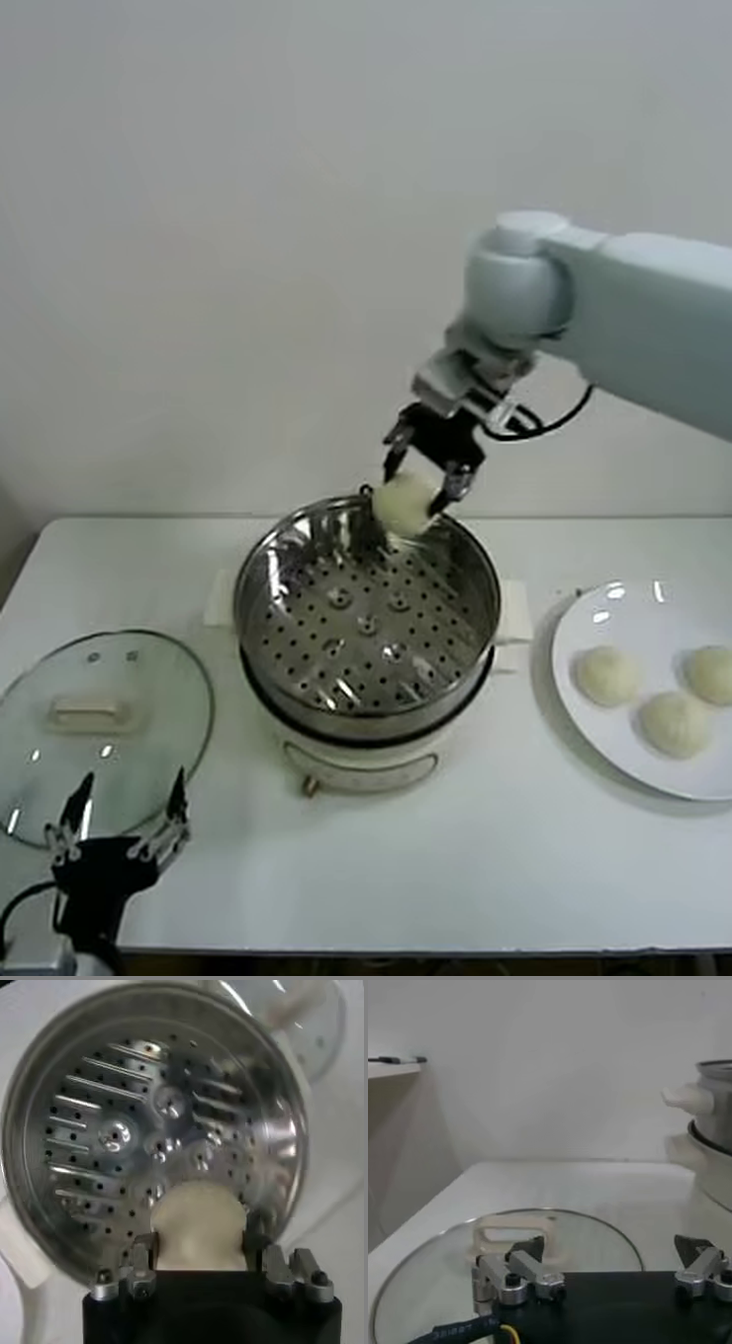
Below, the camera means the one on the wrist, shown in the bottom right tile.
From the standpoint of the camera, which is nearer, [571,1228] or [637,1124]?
[571,1228]

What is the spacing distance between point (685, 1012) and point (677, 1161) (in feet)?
1.238

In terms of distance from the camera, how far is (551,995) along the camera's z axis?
0.608m

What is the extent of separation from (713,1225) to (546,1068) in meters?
0.458

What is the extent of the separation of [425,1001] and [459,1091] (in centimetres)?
17.7

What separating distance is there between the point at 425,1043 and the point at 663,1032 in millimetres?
472

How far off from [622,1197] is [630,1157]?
17.0 cm

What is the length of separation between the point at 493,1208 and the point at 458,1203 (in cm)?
6.8

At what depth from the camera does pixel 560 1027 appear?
2.046 feet

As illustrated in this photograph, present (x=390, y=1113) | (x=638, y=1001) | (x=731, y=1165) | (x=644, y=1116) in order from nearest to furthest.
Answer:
(x=731, y=1165) → (x=638, y=1001) → (x=644, y=1116) → (x=390, y=1113)

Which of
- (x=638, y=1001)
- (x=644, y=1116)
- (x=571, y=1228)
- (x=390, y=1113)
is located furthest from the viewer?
(x=390, y=1113)

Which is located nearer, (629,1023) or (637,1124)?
(629,1023)

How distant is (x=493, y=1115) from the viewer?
71.2 centimetres

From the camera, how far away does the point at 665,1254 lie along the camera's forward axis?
38.2 cm

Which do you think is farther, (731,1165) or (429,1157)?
(429,1157)

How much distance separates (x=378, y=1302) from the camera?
351 millimetres

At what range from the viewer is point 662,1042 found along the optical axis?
592mm

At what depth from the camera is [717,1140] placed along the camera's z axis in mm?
292

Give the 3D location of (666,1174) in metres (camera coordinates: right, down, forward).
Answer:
(0.224, 0.024, 0.603)

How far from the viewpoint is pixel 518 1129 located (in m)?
0.710

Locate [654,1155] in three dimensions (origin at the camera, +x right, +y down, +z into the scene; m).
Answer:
(0.222, -0.014, 0.668)

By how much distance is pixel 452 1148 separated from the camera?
0.757m

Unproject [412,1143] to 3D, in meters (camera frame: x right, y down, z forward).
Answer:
(-0.303, -0.041, 0.773)
